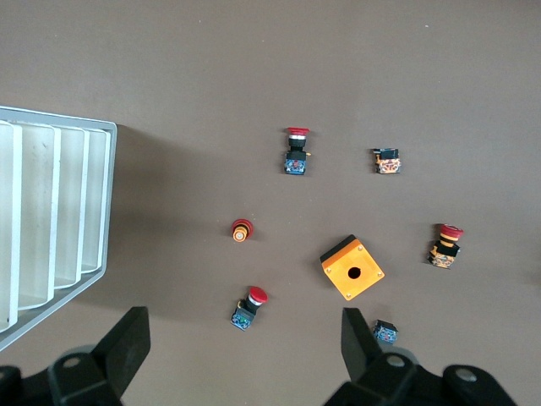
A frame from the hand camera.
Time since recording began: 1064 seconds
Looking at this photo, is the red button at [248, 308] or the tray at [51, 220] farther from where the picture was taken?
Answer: the red button
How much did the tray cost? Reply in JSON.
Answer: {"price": null, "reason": "The photo can't show the price"}
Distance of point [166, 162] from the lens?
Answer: 585 mm
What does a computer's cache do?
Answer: It keeps frequently used data close at hand so it can be accessed faster.
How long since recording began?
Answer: It has been 1064 seconds since recording began.
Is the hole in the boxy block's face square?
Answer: No, it's round.
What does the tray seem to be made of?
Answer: Plastic, it seems.
